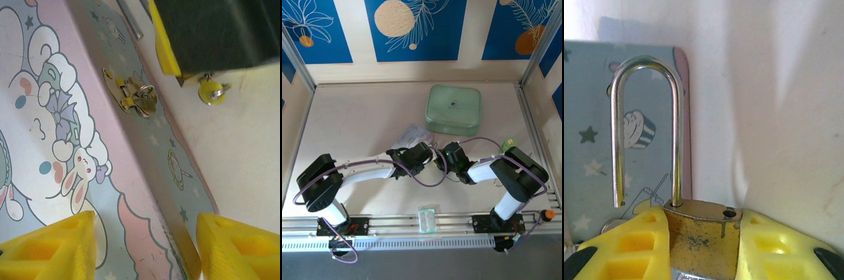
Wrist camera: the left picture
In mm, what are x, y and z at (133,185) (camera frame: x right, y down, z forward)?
(-2, 16, 79)

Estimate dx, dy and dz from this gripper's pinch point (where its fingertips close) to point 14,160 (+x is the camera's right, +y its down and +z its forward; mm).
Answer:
(-62, -25, 14)

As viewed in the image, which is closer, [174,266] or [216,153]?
[174,266]

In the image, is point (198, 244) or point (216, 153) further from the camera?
point (216, 153)

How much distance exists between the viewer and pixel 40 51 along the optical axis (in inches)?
3.75

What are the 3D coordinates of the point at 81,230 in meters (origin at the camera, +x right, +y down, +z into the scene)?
(-0.019, 0.030, 0.075)

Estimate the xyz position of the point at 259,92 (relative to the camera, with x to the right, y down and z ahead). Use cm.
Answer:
(6.7, -2.7, 12.6)

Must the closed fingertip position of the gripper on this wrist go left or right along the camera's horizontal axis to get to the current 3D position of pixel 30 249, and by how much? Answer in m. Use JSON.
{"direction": "left", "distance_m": 0.036}

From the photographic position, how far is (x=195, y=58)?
0.076 meters

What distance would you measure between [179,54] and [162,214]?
5.7 centimetres

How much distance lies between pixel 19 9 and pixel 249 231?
125mm

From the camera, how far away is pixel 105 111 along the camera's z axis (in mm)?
82

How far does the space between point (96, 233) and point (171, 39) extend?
0.258ft

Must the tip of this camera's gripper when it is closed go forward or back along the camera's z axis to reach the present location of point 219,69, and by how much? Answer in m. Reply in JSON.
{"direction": "back", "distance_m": 0.024}

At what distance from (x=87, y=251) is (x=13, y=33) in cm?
9.7

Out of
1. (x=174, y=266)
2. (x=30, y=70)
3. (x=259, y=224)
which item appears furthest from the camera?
(x=259, y=224)

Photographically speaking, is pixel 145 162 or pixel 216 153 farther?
pixel 216 153

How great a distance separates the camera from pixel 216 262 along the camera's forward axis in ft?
0.224

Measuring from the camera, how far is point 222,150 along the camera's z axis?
0.137 meters

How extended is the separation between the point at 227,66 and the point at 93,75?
1.79 inches

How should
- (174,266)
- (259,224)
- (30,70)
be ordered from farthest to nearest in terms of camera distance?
(259,224) > (30,70) > (174,266)

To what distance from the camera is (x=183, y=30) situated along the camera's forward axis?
3.03 inches

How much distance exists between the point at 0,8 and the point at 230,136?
135 mm

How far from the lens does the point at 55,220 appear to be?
98 millimetres

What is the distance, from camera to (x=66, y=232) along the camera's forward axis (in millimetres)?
74

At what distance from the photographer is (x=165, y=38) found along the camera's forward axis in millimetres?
86

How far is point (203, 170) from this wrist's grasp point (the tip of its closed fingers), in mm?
63
